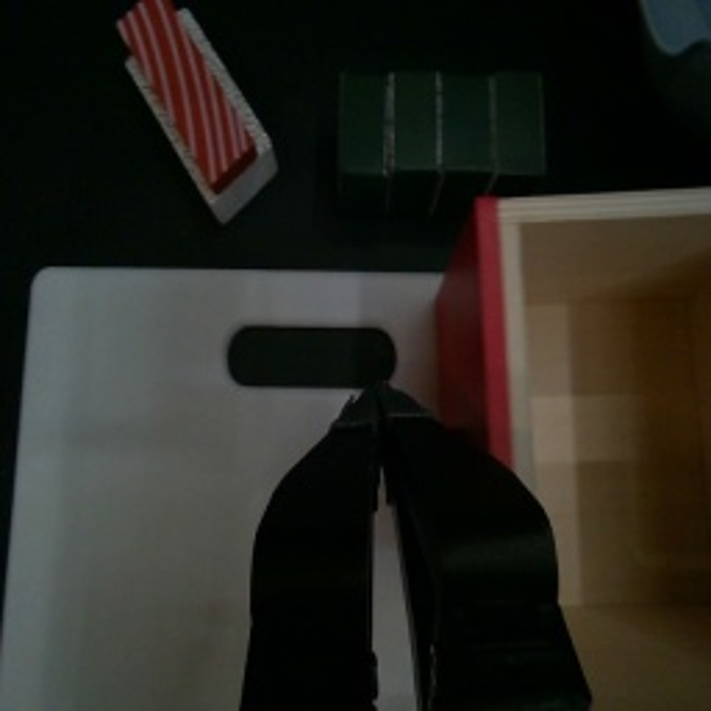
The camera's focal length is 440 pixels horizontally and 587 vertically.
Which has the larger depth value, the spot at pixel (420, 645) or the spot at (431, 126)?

The spot at (431, 126).

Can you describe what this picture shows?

In a dimly lit scene, a black gripper hangs over a white board, with an open wooden box on the right and a red-and-white striped piece and a dark green segmented object on the dark surface behind.

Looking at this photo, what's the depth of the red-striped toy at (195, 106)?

Approx. 208 mm.

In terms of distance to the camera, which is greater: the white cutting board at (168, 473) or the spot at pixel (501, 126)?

The white cutting board at (168, 473).

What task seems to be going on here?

The gripper is closed or nearly closed above the board and may be about to move toy-like items, but the exact task isn't clear.

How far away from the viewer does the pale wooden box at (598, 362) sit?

Approx. 213 mm.

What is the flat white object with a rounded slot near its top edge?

It looks like a white cutting board with a handle hole.

